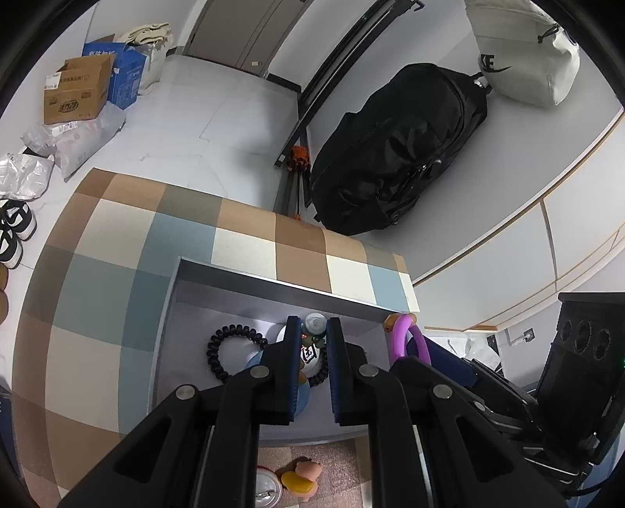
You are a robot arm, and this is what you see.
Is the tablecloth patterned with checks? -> Yes, it has a check pattern in brown, cream and blue-green.
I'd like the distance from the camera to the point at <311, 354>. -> 18.9 cm
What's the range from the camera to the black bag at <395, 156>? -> 38.0 cm
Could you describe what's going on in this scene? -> A gripper with black jaws is reaching over an open grey box on a table with a checked cloth, and the box holds a few small items, including a black coiled band. Beyond the table, cardboard boxes and plastic packages sit on a pale, shiny floor. A black bag and a whitish bag hang by the wall.
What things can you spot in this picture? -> I can see a black gripper, an open grey box with small items in it, a checked tablecloth, a black bag, a whitish bag, cardboard boxes, plastic packages, shoes and a door.
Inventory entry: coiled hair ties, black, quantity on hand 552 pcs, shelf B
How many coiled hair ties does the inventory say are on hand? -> 552 pcs
